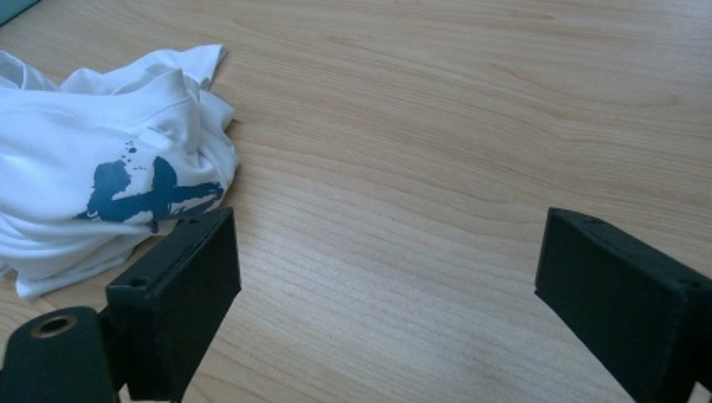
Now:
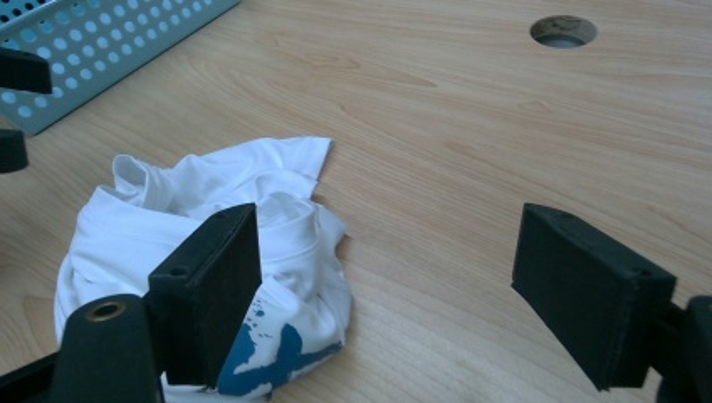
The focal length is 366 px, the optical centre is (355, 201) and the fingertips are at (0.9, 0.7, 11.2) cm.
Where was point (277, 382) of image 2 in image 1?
[158, 212]
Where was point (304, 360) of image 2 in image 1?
[183, 195]
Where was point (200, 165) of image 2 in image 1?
[95, 79]
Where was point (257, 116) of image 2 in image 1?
[153, 37]
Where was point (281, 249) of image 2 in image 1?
[152, 104]
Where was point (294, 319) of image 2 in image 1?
[165, 153]
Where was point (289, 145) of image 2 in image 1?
[182, 52]
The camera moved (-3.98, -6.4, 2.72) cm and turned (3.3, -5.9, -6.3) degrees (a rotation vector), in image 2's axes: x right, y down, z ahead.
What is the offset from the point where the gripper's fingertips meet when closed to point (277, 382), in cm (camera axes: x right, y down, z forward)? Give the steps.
Same point in image 1: (158, 212)
Lens distortion: small
Corrected for the turn = (158, 212) rotated by (-3.3, 5.9, 6.3) degrees = (203, 213)
Parallax in y = 213 - 382 = -169 px
Pixels from centre = 213 - 201 = 12 px
Depth = (focal length * move down - pixels from centre * move ahead) / parallax = (366 * (-6.4) - 12 * 2.72) / (-169) = (-2342.4 - 32.64) / (-169) = -2375.04 / (-169) = 14.1 cm
Right of the camera = (x - centre x) * depth / focal length = (277 - 355) * 14.1 / 366 = -3.0 cm
Down from the camera = (y - centre y) * depth / focal length = (382 - 201) * 14.1 / 366 = 7.0 cm
Offset = (right, down, depth) - fingertips = (-3.0, 7.0, 14.1) - (0.9, 0.7, 11.2) = (-3.9, 6.3, 2.9) cm
Between the fingers? no
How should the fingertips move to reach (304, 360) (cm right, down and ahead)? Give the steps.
Same point in image 1: (183, 195)
Lens distortion: small
Corrected for the turn = (183, 195) rotated by (-3.3, 5.9, 6.3) degrees = (228, 200)
Parallax in y = 200 - 360 = -160 px
Pixels from centre = 200 - 201 = -1 px
Depth = (focal length * move down - pixels from centre * move ahead) / parallax = (366 * (-6.4) - (-1) * 2.72) / (-160) = (-2342.4 - (-2.72)) / (-160) = -2339.68 / (-160) = 14.6 cm
Right of the camera = (x - centre x) * depth / focal length = (304 - 355) * 14.6 / 366 = -2.0 cm
Down from the camera = (y - centre y) * depth / focal length = (360 - 201) * 14.6 / 366 = 6.3 cm
Offset = (right, down, depth) - fingertips = (-2.0, 6.3, 14.6) - (0.9, 0.7, 11.2) = (-2.9, 5.6, 3.4) cm
Between the fingers? no
